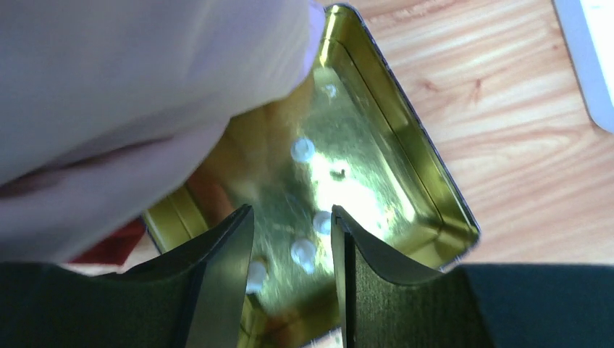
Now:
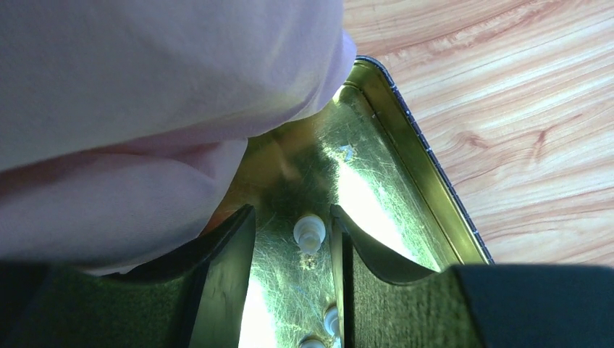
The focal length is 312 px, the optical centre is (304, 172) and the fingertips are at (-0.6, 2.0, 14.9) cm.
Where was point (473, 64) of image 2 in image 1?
[426, 28]
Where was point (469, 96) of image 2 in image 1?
[424, 52]
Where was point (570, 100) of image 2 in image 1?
[498, 57]
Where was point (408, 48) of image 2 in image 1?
[378, 16]
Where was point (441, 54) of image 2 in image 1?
[402, 20]
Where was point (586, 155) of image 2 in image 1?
[511, 98]
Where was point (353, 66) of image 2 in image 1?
[336, 16]
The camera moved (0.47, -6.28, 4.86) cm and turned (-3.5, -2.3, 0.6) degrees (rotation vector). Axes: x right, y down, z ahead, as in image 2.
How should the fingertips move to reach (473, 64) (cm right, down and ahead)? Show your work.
Match in image 1: (426, 28)
Lens distortion: small
With the camera's turn undone = (426, 28) rotated by (3.5, 2.3, -0.6) degrees = (443, 0)
Shift in y = 0 - 64 = -64 px
Pixels from centre = 0 - 172 = -172 px
Depth = (focal length × move down - pixels from centre × move ahead) / shift = (312 × (-6.28) - (-172) × 4.86) / (-64) = (-1959.36 - (-835.92)) / (-64) = -1123.44 / (-64) = 17.6 cm
Right of the camera = (x - centre x) × depth / focal length = (473 - 304) × 17.6 / 312 = 9.5 cm
Down from the camera = (y - centre y) × depth / focal length = (64 - 172) × 17.6 / 312 = -6.1 cm
From the fingertips = (right, down, depth) - fingertips = (9.5, -6.1, 17.6) - (-0.6, 2.0, 14.9) = (10.1, -8.1, 2.7) cm
Is that point where the fingertips would close? no
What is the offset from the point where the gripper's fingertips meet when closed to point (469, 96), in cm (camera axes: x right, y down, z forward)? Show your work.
Match in image 1: (424, 52)
Lens distortion: small
With the camera's turn undone = (424, 52) rotated by (3.5, 2.3, -0.6) degrees = (441, 26)
Shift in y = 26 - 96 = -70 px
Pixels from centre = 26 - 172 = -146 px
Depth = (focal length × move down - pixels from centre × move ahead) / shift = (312 × (-6.28) - (-146) × 4.86) / (-70) = (-1959.36 - (-709.56)) / (-70) = -1249.8 / (-70) = 17.9 cm
Right of the camera = (x - centre x) × depth / focal length = (469 - 304) × 17.9 / 312 = 9.5 cm
Down from the camera = (y - centre y) × depth / focal length = (96 - 172) × 17.9 / 312 = -4.4 cm
From the fingertips = (right, down, depth) - fingertips = (9.5, -4.4, 17.9) - (-0.6, 2.0, 14.9) = (10.1, -6.4, 3.0) cm
Is that point where the fingertips would close? no
